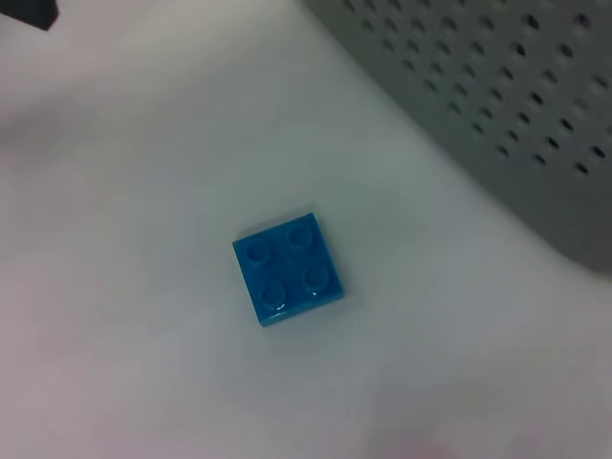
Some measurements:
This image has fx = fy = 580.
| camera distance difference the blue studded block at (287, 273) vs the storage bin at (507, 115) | 3 cm |
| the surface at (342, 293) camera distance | 20 cm |
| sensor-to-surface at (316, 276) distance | 20 cm |
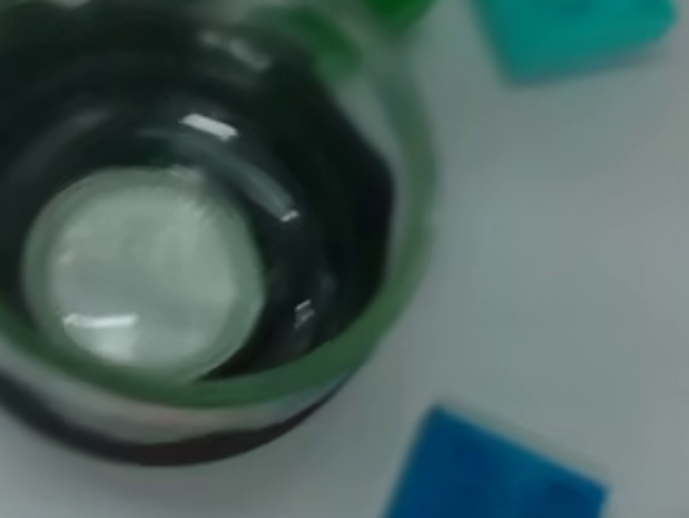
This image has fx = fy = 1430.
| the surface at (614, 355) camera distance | 26 cm |
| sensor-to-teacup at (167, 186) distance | 25 cm |
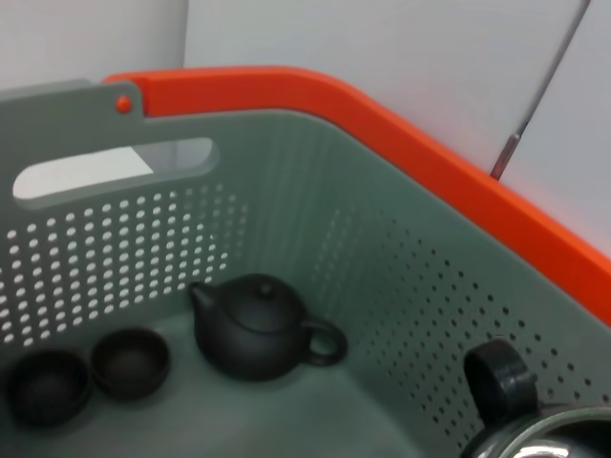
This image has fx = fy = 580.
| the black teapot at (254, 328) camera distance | 37 cm |
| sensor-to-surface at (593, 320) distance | 27 cm |
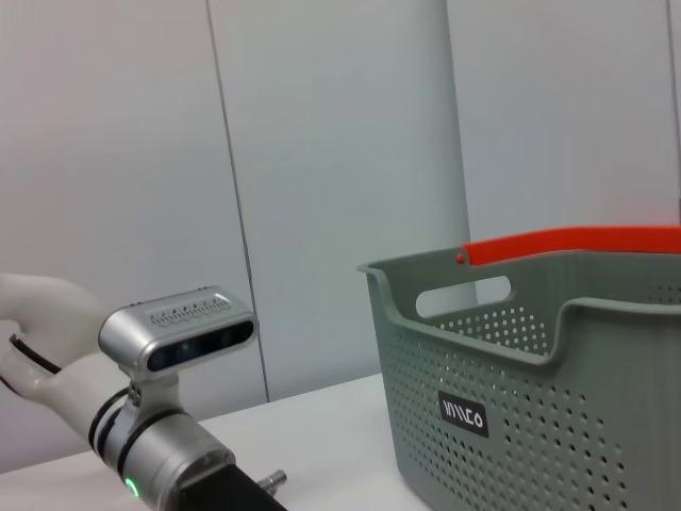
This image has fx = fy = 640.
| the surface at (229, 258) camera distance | 86 cm |
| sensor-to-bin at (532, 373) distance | 36 cm |
